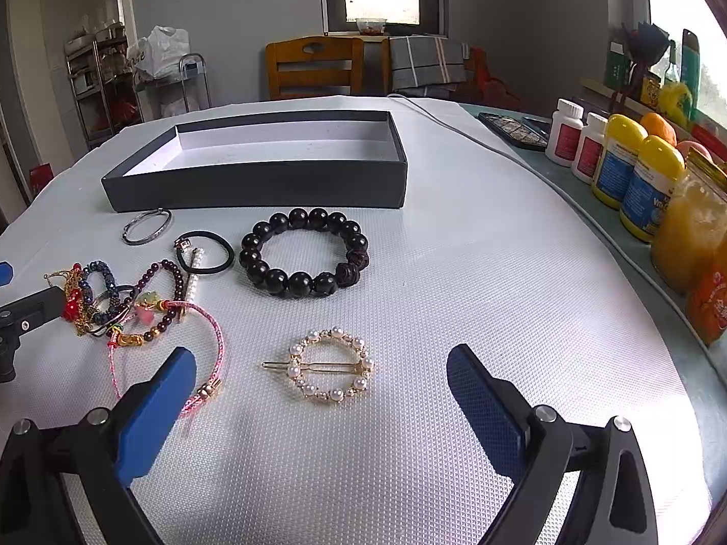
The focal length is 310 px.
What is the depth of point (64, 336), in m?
0.159
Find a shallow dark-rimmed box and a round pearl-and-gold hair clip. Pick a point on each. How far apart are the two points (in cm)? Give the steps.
Shallow dark-rimmed box: pixel (210, 149), depth ~ 38.4 cm
Round pearl-and-gold hair clip: pixel (362, 367), depth ~ 13.8 cm
Gap across the image ~ 26.1 cm
Depth gap = 38.4 - 13.8 = 24.6 cm
Total distance = sqrt(gap across the image**2 + depth gap**2) = sqrt(26.1**2 + 24.6**2) = 35.9 cm
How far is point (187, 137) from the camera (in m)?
0.387
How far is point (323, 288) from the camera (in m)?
0.173
